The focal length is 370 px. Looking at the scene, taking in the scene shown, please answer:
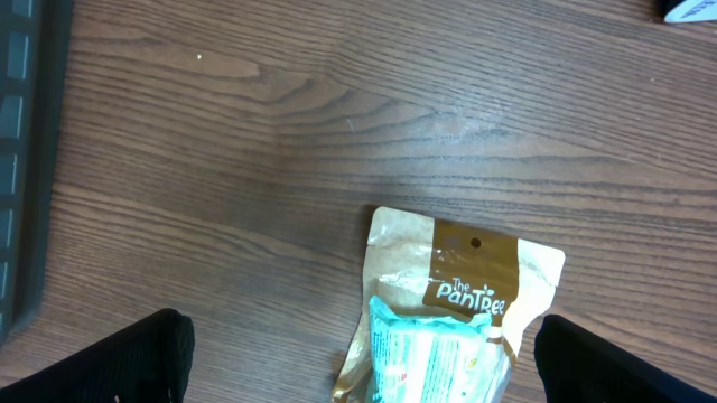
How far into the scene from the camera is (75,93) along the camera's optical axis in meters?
0.27

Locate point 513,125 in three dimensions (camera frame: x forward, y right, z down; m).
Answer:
(0.264, 0.112, -0.055)

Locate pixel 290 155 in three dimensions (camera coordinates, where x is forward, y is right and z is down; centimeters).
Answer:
(27.0, -5.1, -3.5)

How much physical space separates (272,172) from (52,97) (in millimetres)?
163

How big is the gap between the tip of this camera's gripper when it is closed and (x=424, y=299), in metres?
0.16

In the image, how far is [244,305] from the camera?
0.29m

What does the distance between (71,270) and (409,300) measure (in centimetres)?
26.7

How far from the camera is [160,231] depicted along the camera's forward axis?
11.06 inches

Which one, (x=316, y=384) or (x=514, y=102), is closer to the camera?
(x=514, y=102)

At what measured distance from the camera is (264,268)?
0.28m

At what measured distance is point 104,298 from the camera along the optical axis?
0.953 ft

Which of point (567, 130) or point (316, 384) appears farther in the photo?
point (316, 384)

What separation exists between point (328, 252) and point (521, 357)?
177mm

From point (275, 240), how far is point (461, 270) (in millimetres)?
139

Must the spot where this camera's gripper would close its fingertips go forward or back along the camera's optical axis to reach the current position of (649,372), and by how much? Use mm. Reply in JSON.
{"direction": "back", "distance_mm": 31}

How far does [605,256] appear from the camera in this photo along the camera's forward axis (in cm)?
27.7

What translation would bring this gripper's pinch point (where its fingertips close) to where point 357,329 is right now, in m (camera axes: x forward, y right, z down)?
(0.194, 0.000, 0.068)

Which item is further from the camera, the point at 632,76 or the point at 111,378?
the point at 632,76

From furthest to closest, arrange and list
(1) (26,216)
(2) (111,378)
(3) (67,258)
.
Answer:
(3) (67,258)
(1) (26,216)
(2) (111,378)

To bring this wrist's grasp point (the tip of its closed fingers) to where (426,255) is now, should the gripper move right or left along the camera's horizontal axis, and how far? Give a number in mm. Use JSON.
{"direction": "right", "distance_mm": 45}

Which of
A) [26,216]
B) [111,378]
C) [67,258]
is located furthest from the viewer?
[67,258]

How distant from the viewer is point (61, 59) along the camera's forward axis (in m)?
0.26

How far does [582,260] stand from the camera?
278mm

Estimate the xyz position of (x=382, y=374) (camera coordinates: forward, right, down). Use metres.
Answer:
(0.234, 0.015, 0.111)

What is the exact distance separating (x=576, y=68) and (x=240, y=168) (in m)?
0.25

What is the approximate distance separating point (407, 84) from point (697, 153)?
0.22 metres

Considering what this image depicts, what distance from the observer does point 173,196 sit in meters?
0.28
